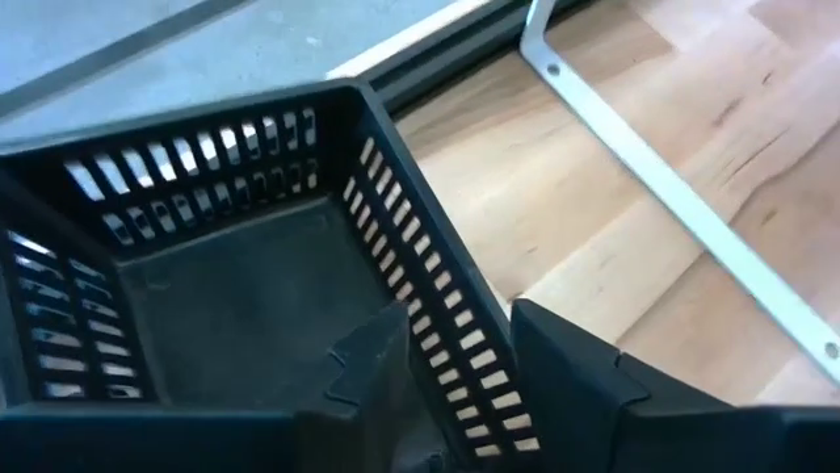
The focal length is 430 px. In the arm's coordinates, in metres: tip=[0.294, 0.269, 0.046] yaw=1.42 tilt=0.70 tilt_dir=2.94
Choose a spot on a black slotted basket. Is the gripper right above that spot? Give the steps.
Black slotted basket: at (225, 275)
Where the gripper would land: (453, 328)
Offset right in the picture ≈ -0.085 m
Offset up in the picture ≈ 0.024 m
Picture right, in the arm's axes = (cos(yaw), sin(yaw)) = (cos(1.42), sin(1.42)) = (0.150, 0.989)
Picture up, in the arm's axes = (-sin(yaw), cos(yaw)) = (-0.989, 0.150)
Move = offset right × picture right + offset up × picture up = -0.085 × (0.150, 0.989) + 0.024 × (-0.989, 0.150) = (-0.036, -0.080) m
New position = tip + move = (0.294, 0.269) + (-0.036, -0.080) = (0.258, 0.189) m
Distance to move = √((-0.036)² + (-0.080)²) = 0.088 m
Lined up (within 0.02 m)? 0.088 ≥ 0.02, so no
